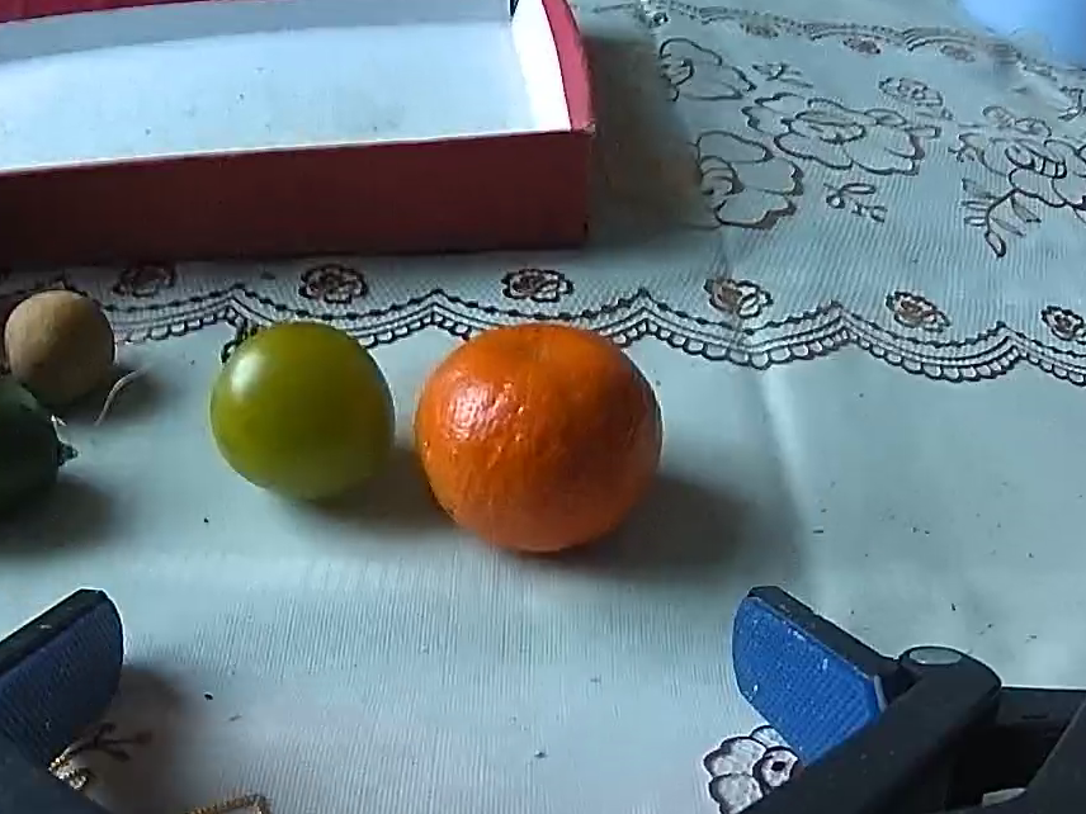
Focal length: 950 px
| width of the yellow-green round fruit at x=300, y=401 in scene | 3.5 cm |
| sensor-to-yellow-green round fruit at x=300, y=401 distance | 17.4 cm |
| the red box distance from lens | 33.6 cm |
